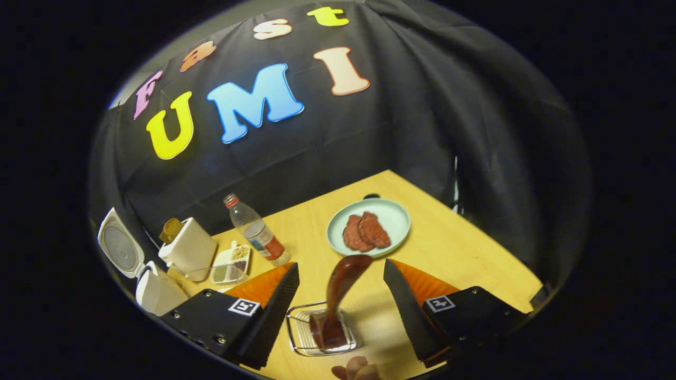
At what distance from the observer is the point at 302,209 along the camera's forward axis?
580mm

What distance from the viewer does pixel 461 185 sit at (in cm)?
58.9

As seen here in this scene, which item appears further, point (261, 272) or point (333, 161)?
point (333, 161)

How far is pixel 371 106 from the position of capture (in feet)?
1.961

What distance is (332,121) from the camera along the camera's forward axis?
0.598m

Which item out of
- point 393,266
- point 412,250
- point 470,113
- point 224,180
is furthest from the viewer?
point 224,180

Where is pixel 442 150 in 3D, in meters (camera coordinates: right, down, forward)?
(0.418, -0.197, 0.577)

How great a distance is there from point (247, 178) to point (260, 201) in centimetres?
12.4

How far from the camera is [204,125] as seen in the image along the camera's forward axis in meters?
0.467

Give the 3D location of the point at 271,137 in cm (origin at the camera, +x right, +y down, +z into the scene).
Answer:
(-25.5, -23.7, 57.2)

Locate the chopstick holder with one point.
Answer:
(299, 331)

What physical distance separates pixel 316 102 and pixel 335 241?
55.4cm

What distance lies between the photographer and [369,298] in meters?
0.239

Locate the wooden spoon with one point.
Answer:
(340, 285)

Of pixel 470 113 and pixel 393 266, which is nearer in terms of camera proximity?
pixel 393 266

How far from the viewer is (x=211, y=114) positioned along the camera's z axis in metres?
0.460

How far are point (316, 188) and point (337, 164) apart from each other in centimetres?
14.0

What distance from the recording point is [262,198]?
65.3 centimetres

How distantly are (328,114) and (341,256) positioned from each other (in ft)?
1.810
